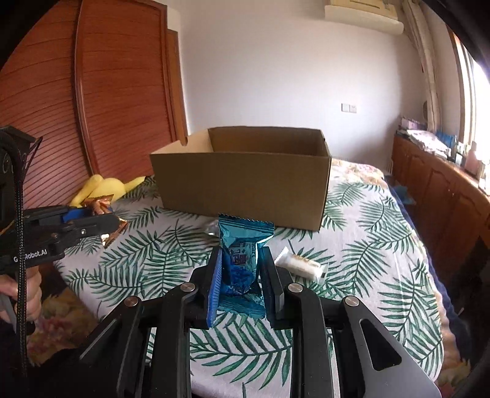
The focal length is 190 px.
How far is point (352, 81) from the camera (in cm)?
140.0
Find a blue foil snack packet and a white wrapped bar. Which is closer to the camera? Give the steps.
Blue foil snack packet: pixel (242, 248), depth ≈ 11.2 cm
White wrapped bar: pixel (302, 265), depth ≈ 21.3 cm
Comparison: 11.2 < 21.3
Closer to the camera: blue foil snack packet
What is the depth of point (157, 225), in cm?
33.0
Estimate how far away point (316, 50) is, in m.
1.35
